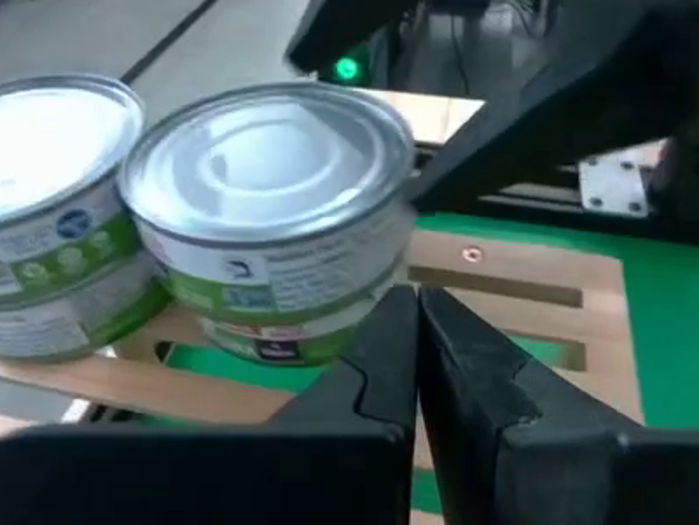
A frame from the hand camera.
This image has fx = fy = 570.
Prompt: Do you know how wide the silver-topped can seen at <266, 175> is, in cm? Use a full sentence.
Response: The estimated width of the silver-topped can seen at <266, 175> is 7.9 cm.

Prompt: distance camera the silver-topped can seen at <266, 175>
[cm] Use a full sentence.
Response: The z-distance from the camera to the silver-topped can seen at <266, 175> is 16.3 cm.

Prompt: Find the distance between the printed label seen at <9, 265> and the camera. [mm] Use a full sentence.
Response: In this image, the depth of the printed label seen at <9, 265> is roughly 158 mm.

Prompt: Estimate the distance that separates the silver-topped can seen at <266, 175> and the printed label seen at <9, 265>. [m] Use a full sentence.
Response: The printed label seen at <9, 265> lies at a distance from the silver-topped can seen at <266, 175> of about 0.076 m.

